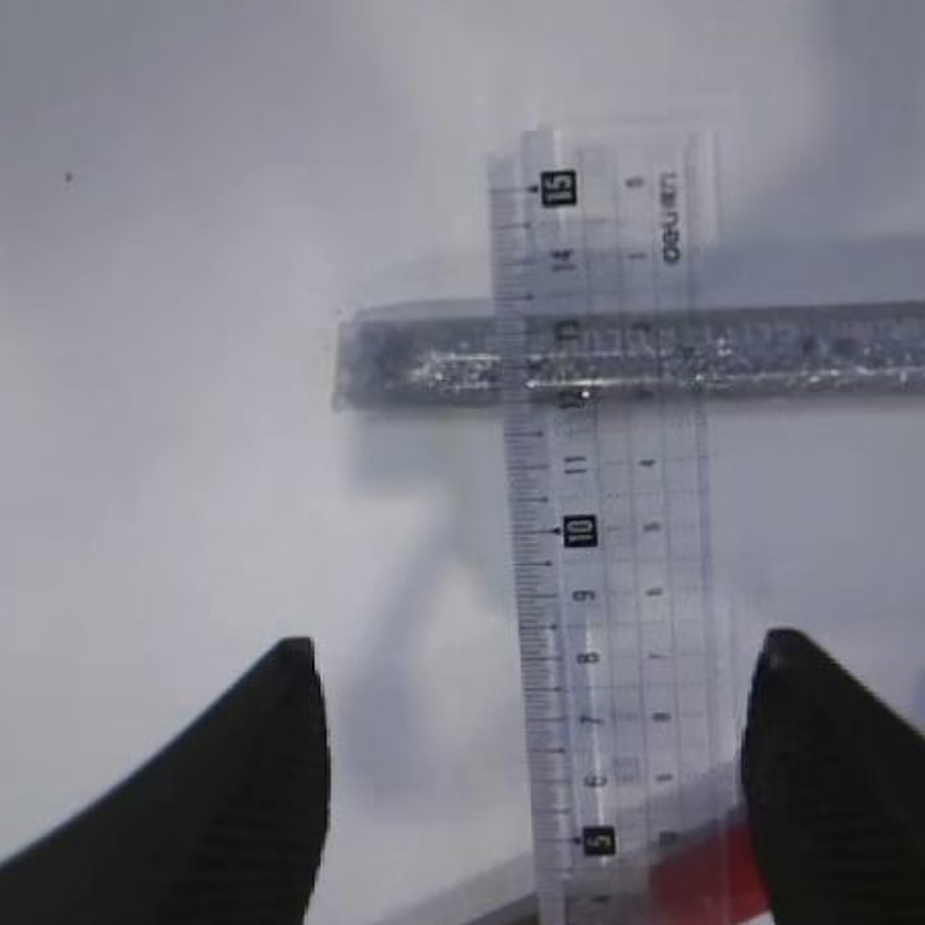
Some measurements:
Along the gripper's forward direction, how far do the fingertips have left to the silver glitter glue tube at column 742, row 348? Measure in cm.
4.0 centimetres.
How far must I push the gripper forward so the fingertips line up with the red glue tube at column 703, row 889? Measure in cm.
2.0 centimetres.
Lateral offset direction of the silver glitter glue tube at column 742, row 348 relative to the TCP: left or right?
Right.
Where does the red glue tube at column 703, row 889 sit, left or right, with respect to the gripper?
Right.
